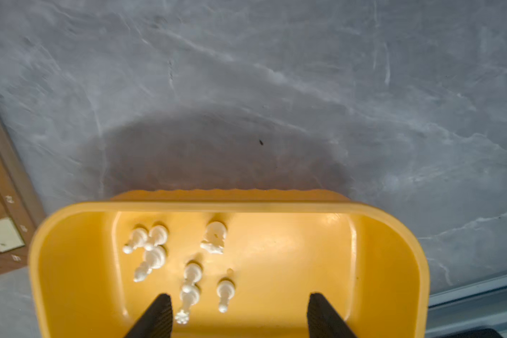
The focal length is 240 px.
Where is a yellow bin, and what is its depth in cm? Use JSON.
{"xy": [308, 242], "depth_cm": 20.1}
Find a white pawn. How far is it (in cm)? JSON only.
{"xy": [224, 288], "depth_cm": 20.8}
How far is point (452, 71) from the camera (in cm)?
17.2
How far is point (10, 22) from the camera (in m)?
0.189
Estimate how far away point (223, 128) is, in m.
0.193
